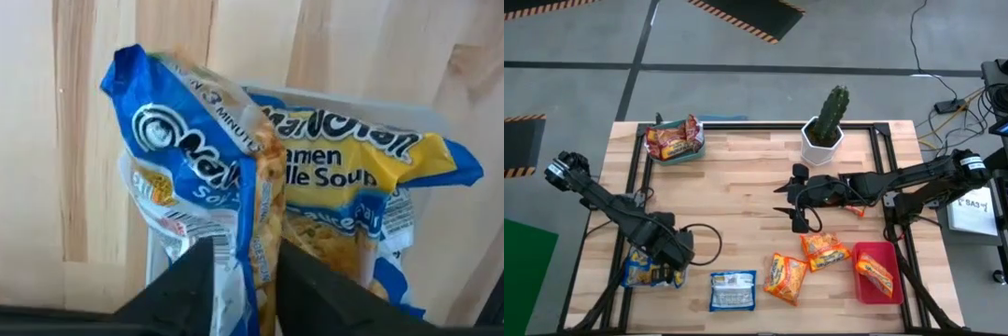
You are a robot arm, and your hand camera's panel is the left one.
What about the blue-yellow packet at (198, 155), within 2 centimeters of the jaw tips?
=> no
